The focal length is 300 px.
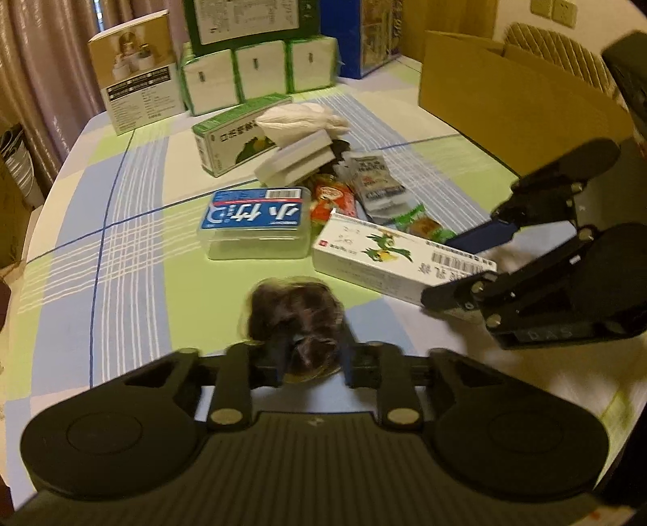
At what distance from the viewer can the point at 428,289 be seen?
178mm

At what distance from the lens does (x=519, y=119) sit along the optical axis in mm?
261

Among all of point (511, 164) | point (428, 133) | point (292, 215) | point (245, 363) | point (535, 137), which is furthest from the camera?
point (428, 133)

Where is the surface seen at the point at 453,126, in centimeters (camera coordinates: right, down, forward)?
(19.4, -18.7, 37.1)

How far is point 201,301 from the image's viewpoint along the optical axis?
20.8 centimetres

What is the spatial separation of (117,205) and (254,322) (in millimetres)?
254

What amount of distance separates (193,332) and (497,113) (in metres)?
0.388

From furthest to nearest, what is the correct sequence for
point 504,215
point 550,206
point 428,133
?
point 428,133, point 504,215, point 550,206

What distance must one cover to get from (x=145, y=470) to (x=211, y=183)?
0.966 feet

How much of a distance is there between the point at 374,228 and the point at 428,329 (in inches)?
3.13

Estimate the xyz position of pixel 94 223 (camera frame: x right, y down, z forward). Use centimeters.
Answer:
(-24.6, -3.8, 26.8)

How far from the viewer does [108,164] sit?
13.54 inches

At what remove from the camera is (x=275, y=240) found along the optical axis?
218 mm

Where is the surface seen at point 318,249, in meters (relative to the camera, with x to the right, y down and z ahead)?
(0.002, -0.006, 0.201)

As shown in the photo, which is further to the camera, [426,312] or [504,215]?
[426,312]

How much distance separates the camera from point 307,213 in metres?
0.229

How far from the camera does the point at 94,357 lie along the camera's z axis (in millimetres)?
174

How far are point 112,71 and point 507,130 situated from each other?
0.558 metres

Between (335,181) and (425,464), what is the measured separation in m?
0.262

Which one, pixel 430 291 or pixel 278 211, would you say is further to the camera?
pixel 278 211

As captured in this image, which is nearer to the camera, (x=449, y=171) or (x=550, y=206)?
(x=550, y=206)

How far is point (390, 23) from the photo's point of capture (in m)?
0.506

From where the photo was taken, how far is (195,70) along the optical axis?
14.02 inches
